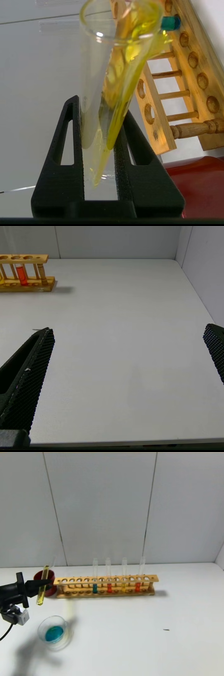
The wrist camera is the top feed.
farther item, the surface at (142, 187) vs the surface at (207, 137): The surface at (207, 137)
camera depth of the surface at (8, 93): 42.1 centimeters
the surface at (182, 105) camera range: 31.8 centimeters
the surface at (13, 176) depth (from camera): 37.2 centimeters
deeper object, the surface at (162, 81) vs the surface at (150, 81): The surface at (162, 81)
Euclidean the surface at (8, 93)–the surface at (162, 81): 32.2 centimeters
